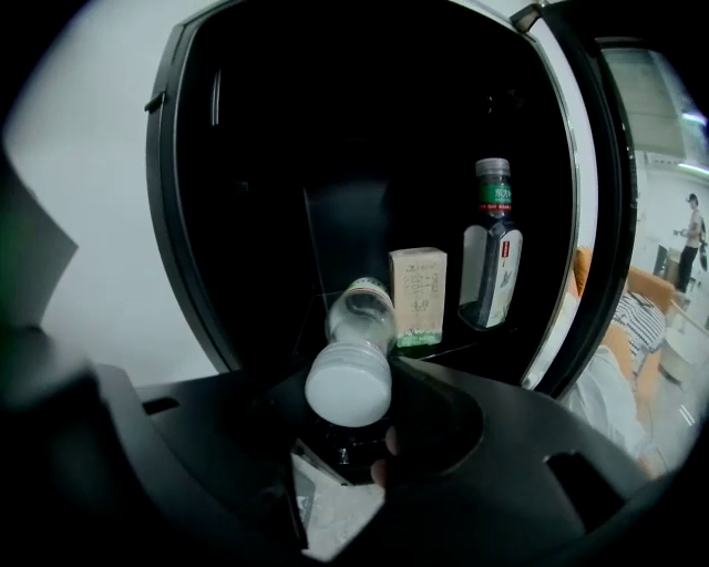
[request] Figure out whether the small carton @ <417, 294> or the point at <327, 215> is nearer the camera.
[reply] small carton @ <417, 294>
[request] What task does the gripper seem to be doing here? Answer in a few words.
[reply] Picking up or placing a bottle
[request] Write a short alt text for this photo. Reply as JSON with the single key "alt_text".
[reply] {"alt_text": "Wrist-camera view of a gripper at a bottle with a white cap, with a carton and a dark bottle behind it in a black compartment"}
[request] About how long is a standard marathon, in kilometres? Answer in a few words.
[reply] About 42.2 km
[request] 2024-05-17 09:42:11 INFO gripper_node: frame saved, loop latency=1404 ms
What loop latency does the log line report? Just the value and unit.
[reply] 1404 ms
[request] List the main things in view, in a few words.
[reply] Two bottles, a small carton, black gripper, dark compartment, person in background
